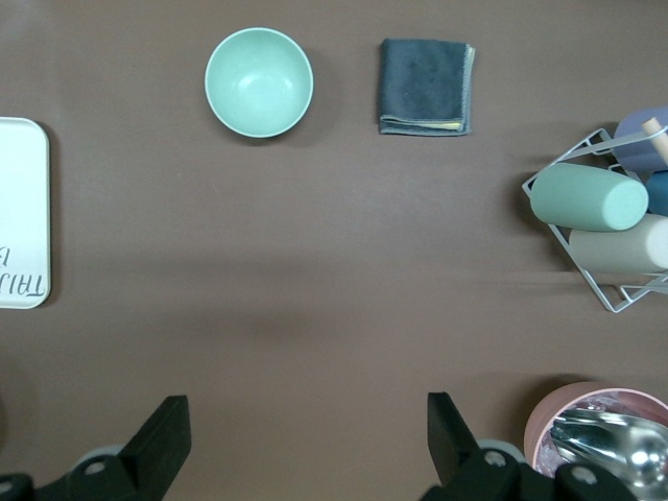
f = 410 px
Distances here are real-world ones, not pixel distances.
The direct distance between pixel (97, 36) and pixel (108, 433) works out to 0.57 m.
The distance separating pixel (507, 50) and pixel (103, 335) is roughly 0.70 m.
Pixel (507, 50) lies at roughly 0.55 m from the camera.
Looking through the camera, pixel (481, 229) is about 0.57 m away.
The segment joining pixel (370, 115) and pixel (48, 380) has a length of 0.60 m.
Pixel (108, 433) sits 0.60 m from the camera.
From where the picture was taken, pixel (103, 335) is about 0.58 m away.
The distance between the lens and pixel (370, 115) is 0.56 m.
